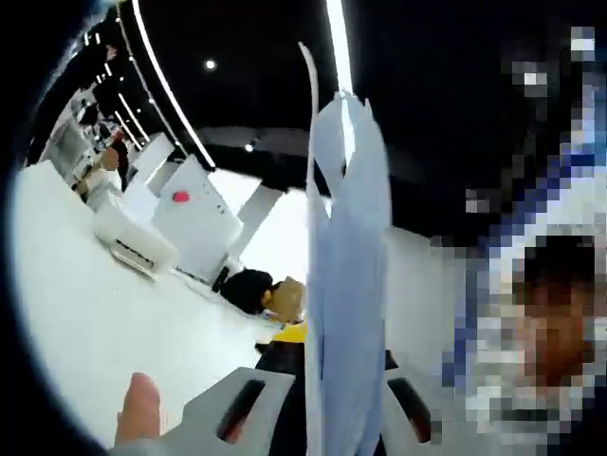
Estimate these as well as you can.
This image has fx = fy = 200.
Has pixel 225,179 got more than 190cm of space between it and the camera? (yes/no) Yes
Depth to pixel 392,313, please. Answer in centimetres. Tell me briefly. 213cm from the camera.
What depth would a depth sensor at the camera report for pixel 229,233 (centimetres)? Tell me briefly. About 153cm.
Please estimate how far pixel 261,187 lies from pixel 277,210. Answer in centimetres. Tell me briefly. About 73cm, straight-line.
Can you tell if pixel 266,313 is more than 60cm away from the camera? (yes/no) Yes
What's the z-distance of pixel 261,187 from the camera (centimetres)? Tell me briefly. Somewhere near 372cm.
